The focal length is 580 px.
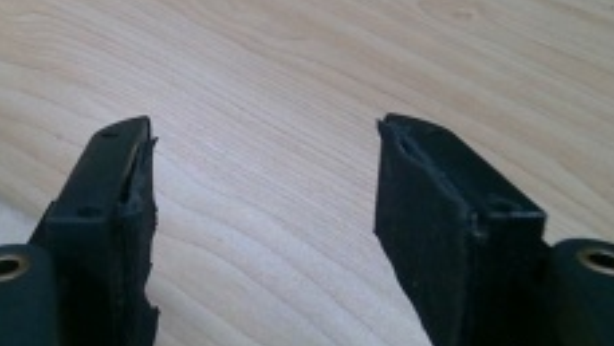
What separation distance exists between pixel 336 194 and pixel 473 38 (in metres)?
0.12

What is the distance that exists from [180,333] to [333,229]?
0.07 meters

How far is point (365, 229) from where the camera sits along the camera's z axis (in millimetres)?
239

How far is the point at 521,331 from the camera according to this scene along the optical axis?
0.08m

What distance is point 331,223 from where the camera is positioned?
9.40 inches

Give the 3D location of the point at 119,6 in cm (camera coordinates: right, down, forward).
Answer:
(-10.2, -9.1, 30.2)

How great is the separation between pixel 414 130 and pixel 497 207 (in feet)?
0.08

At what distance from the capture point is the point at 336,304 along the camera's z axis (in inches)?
8.67

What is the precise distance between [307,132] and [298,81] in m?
0.03

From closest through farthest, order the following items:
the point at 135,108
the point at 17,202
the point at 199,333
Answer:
the point at 199,333 → the point at 17,202 → the point at 135,108

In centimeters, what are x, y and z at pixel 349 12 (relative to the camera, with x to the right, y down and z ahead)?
(2.2, -8.5, 30.9)

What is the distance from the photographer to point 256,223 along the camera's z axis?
0.23 meters

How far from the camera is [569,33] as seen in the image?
0.31 metres

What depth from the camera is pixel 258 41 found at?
0.29m

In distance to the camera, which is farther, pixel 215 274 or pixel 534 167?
pixel 534 167

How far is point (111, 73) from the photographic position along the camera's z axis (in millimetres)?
274

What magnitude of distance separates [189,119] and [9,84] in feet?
0.31

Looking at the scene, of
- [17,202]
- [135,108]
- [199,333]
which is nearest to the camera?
[199,333]

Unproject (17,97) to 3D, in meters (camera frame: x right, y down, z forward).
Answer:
(-0.139, -0.036, 0.262)

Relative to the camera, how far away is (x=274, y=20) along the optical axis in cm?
30.2

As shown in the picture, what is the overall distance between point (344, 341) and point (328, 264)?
0.03m

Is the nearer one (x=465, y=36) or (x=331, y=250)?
(x=331, y=250)

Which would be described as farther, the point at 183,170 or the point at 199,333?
the point at 183,170
